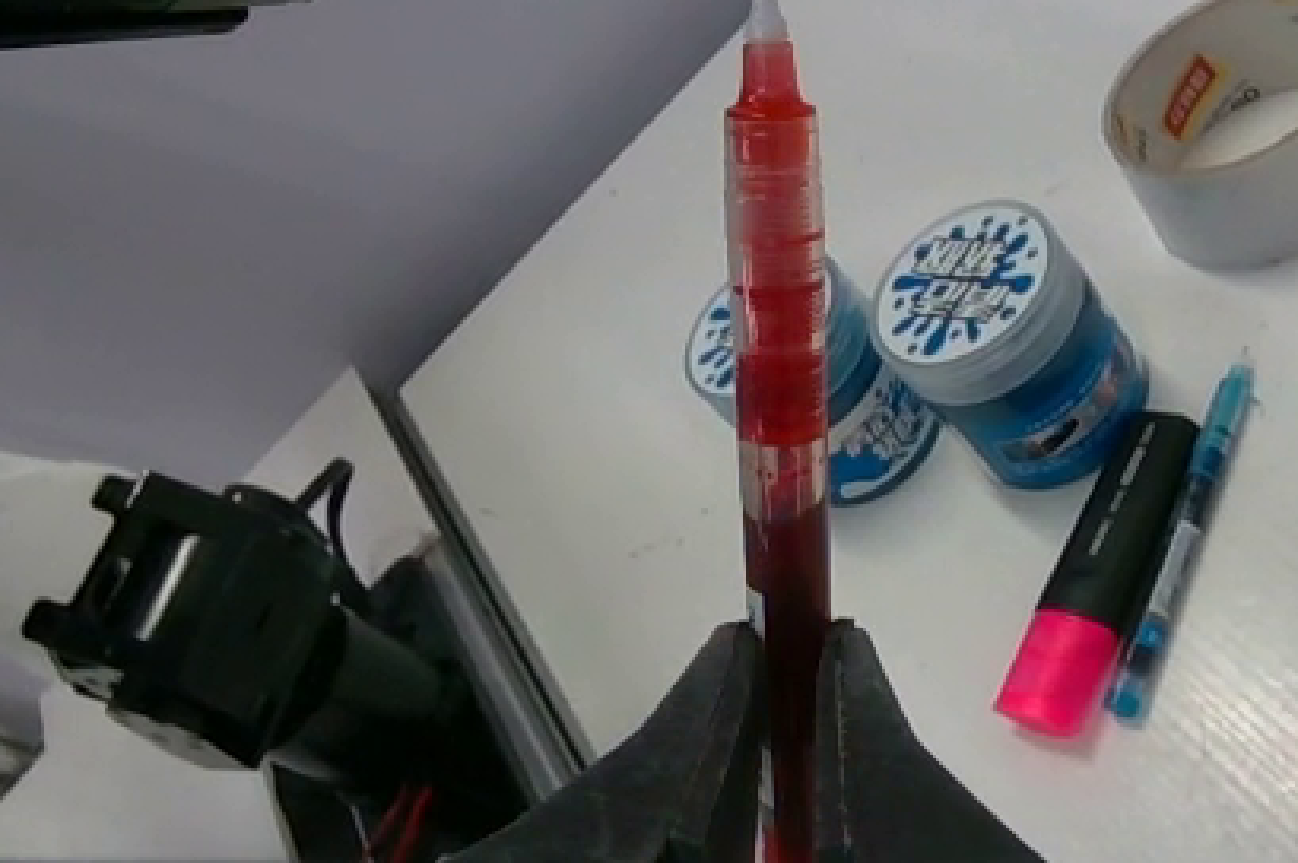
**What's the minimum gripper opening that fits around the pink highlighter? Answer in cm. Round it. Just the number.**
3

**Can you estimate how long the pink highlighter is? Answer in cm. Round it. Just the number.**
11

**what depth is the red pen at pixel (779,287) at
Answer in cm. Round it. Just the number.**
12

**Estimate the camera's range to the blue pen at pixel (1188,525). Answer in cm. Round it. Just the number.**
36

